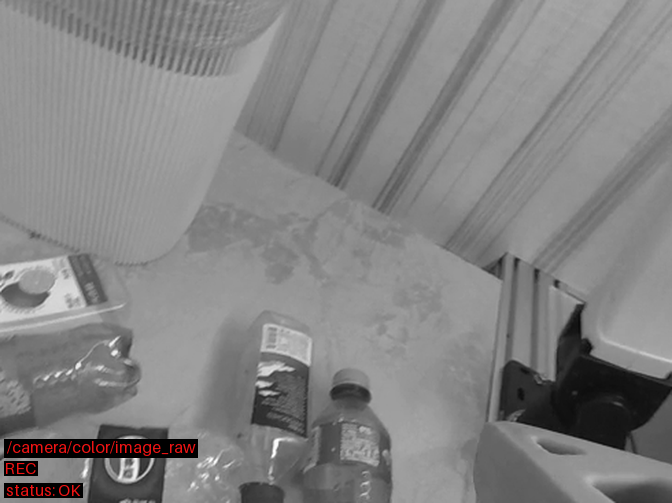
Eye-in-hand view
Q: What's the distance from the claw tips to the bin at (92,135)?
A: 343 mm.
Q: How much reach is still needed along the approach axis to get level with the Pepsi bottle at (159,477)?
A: 144 mm.
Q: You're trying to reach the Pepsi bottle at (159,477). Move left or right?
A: Left.
